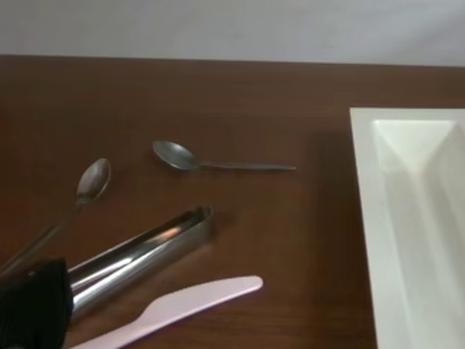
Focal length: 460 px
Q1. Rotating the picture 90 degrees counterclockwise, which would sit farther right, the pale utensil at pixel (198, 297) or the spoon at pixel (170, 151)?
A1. the pale utensil

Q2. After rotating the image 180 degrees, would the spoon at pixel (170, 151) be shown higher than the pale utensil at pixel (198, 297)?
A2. no

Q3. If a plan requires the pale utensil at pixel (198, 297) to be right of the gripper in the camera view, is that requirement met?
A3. no

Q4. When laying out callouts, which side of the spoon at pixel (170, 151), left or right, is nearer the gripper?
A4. right

